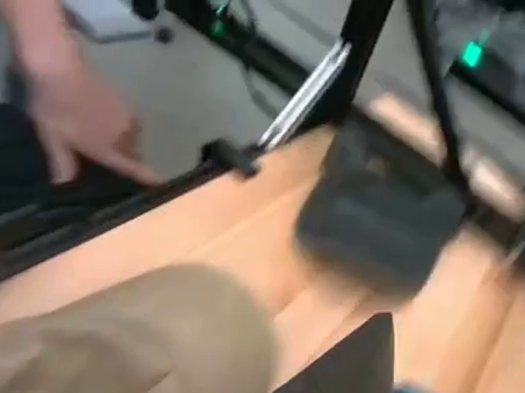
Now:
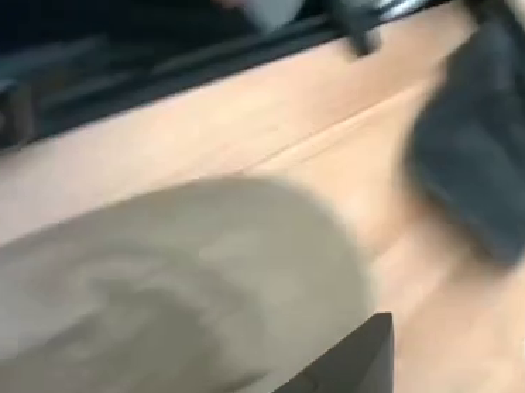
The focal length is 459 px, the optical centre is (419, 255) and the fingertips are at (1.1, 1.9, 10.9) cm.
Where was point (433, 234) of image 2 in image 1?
[332, 286]
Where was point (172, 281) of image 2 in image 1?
[100, 328]
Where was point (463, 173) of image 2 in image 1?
[344, 232]
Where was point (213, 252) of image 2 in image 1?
[134, 311]
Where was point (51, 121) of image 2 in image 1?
[16, 263]
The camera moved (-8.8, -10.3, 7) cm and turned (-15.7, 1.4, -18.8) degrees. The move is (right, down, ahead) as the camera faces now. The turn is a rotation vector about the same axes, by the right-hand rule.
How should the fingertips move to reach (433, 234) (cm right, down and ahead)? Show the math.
Match in image 1: (332, 286)
Lens distortion: small
With the camera's turn undone = (332, 286) rotated by (15.7, -1.4, 18.8) degrees = (333, 128)
Disparity in y = 128 - 234 = -106 px
Pixels from centre = 128 - 255 = -127 px
Depth = (focal length × move down - pixels from centre × move ahead) / disparity = (459 × (-10.3) - (-127) × 7) / (-106) = (-4727.7 - (-889)) / (-106) = -3838.7 / (-106) = 36.2 cm
Right of the camera = (x - centre x) × depth / focal length = (433 - 419) × 36.2 / 459 = 1.1 cm
Down from the camera = (y - centre y) × depth / focal length = (234 - 255) × 36.2 / 459 = -1.7 cm
From the fingertips = (right, down, depth) - fingertips = (1.1, -1.7, 36.2) - (1.1, 1.9, 10.9) = (0.0, -3.6, 25.3) cm
Would closing now pinch that exact spot? no
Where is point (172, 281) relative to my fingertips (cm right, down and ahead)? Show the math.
Match in image 1: (100, 328)
Lens distortion: small
With the camera's turn undone = (100, 328) rotated by (15.7, -1.4, 18.8) degrees = (89, 90)
Disparity in y = 90 - 281 = -191 px
Pixels from centre = 90 - 255 = -165 px
Depth = (focal length × move down - pixels from centre × move ahead) / disparity = (459 × (-10.3) - (-165) × 7) / (-191) = (-4727.7 - (-1155)) / (-191) = -3572.7 / (-191) = 18.7 cm
Right of the camera = (x - centre x) × depth / focal length = (172 - 419) × 18.7 / 459 = -10.1 cm
Down from the camera = (y - centre y) × depth / focal length = (281 - 255) × 18.7 / 459 = 1.1 cm
From the fingertips = (right, down, depth) - fingertips = (-10.1, 1.1, 18.7) - (1.1, 1.9, 10.9) = (-11.2, -0.8, 7.8) cm
Would closing now pinch that exact spot? no
